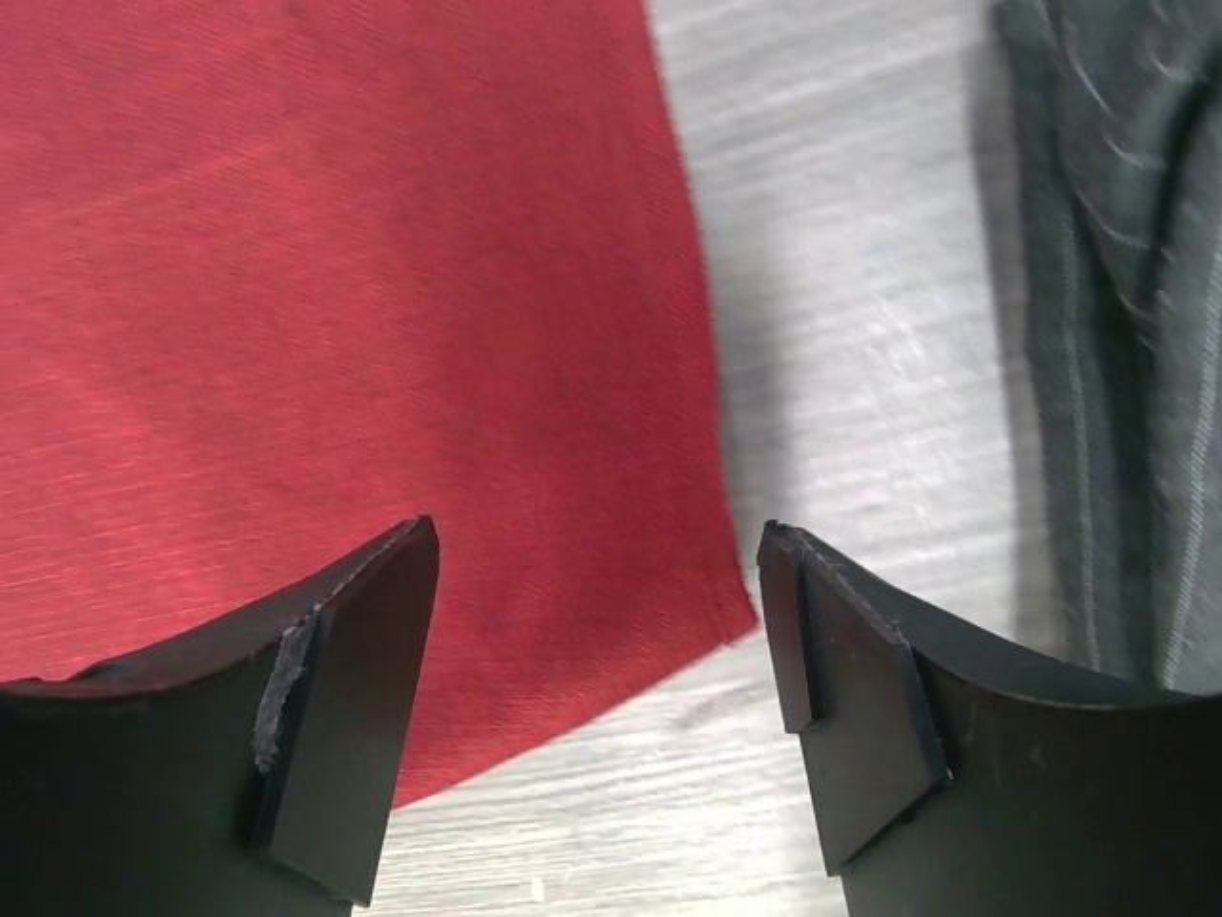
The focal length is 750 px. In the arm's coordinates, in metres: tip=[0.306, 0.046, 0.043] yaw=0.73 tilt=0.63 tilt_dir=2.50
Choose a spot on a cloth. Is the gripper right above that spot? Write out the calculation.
Cloth: at (350, 266)
Where the gripper would land: (619, 504)
Offset right in the picture ≈ -0.062 m
Offset up in the picture ≈ 0.053 m
Picture right, in the arm's axes = (cos(yaw), sin(yaw)) = (cos(0.73), sin(0.73)) = (0.745, 0.667)
Picture up, in the arm's axes = (-sin(yaw), cos(yaw)) = (-0.667, 0.745)
Move = offset right × picture right + offset up × picture up = -0.062 × (0.745, 0.667) + 0.053 × (-0.667, 0.745) = (-0.082, -0.002) m
Target = tip + move = (0.306, 0.046) + (-0.082, -0.002) = (0.224, 0.044) m
Distance to move = √((-0.082)² + (-0.002)²) = 0.082 m
Lined up (within 0.02 m)? 0.082 ≥ 0.02, so no
